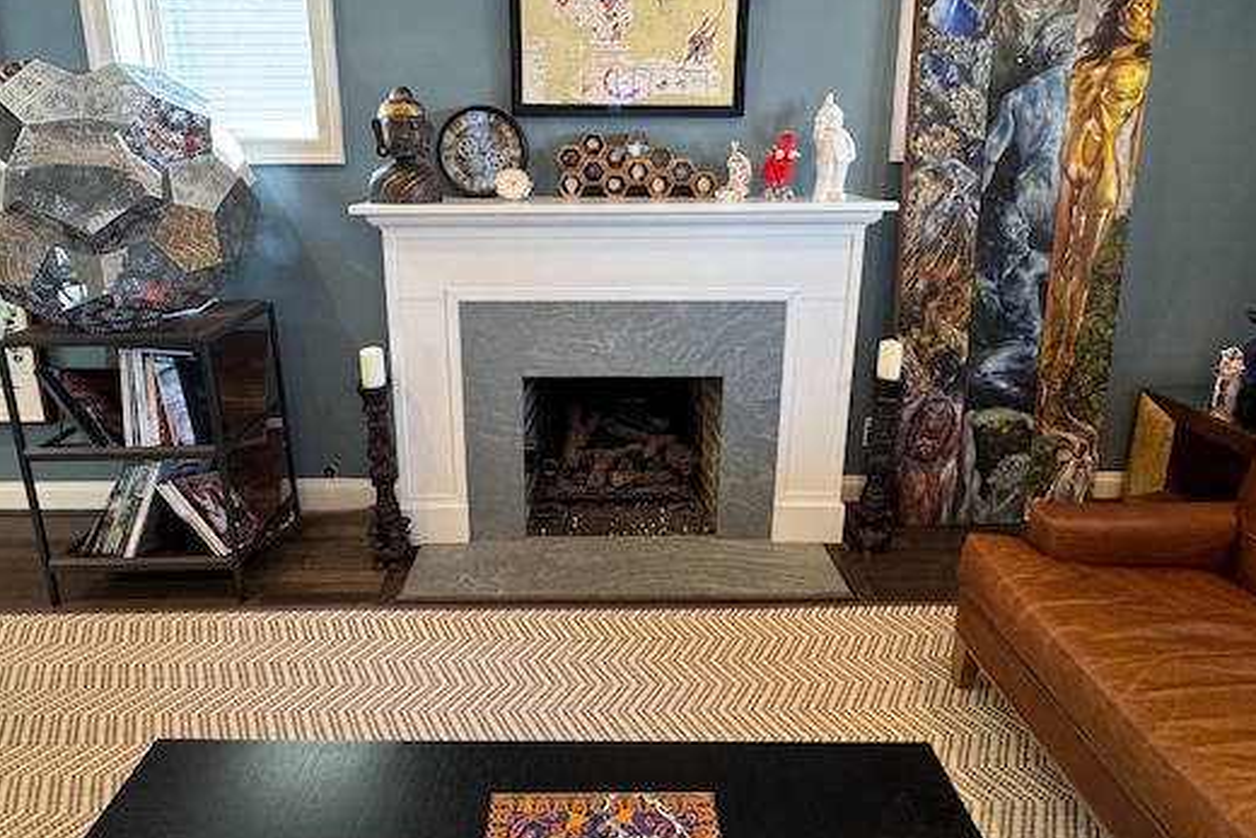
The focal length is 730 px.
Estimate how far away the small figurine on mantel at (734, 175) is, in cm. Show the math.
Endpoints: (738, 140), (720, 201)
Physical span: about 21.1 cm
Span in the image = sqrt((738 - 720)^2 + (201 - 140)^2) = 64 px
Distance = focal length * physical span / span in the image = 730 * 21.1 / 64 = 240.7 cm
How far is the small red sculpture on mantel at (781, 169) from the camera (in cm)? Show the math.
Endpoints: (787, 131), (773, 199)
Physical span: about 22.9 cm
Span in the image = sqrt((787 - 773)^2 + (199 - 131)^2) = 69 px
Distance = focal length * physical span / span in the image = 730 * 22.9 / 69 = 242.3 cm
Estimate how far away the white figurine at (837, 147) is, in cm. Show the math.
Endpoints: (833, 94), (833, 202)
Physical span: about 35.3 cm
Span in the image = 202 - 94 = 108 px
Distance = focal length * physical span / span in the image = 730 * 35.3 / 108 = 238.6 cm
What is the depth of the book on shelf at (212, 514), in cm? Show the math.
Endpoints: (178, 476), (244, 548)
Physical span: about 31.3 cm
Span in the image = sqrt((244 - 178)^2 + (548 - 476)^2) = 98 px
Distance = focal length * physical span / span in the image = 730 * 31.3 / 98 = 233.2 cm
